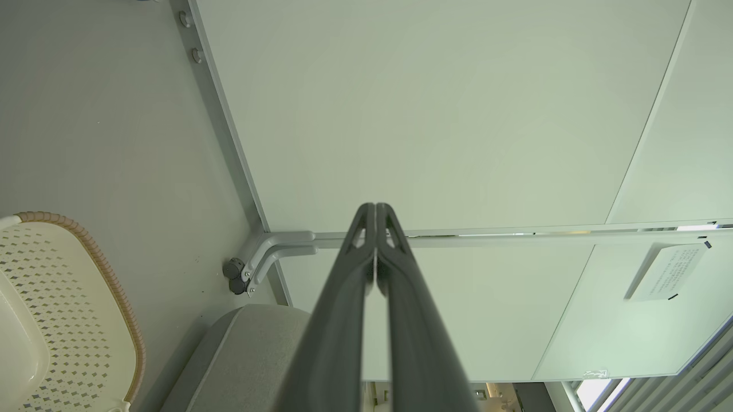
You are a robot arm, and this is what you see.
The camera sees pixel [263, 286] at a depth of 42.6 inches.
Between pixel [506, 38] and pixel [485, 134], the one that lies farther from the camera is pixel [485, 134].
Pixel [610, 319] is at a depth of 44.7 inches.
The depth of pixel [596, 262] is 38.4 inches.
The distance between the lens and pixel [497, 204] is 34.7 inches.
